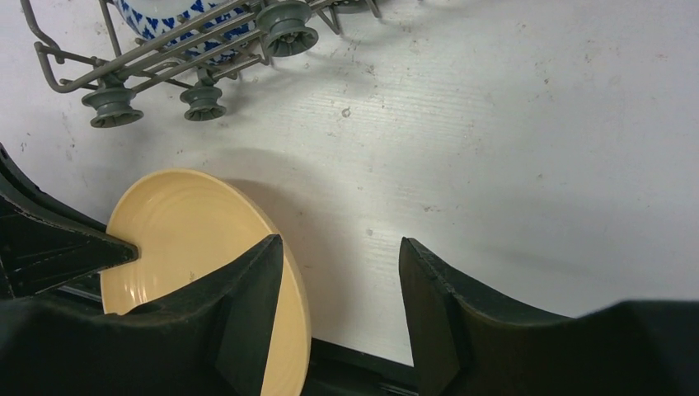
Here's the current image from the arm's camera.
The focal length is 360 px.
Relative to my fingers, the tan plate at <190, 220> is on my left.
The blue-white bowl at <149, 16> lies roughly 0.202 metres from the fingertips.
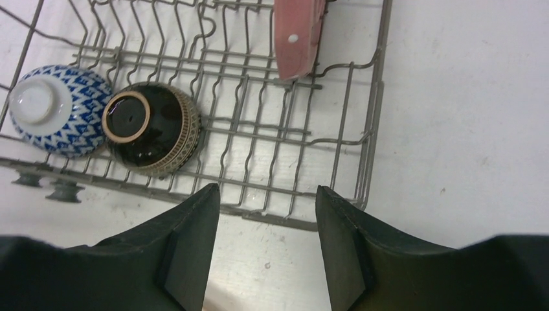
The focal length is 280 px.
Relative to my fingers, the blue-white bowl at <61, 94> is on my left.
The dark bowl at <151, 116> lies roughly 0.185 metres from the fingertips.
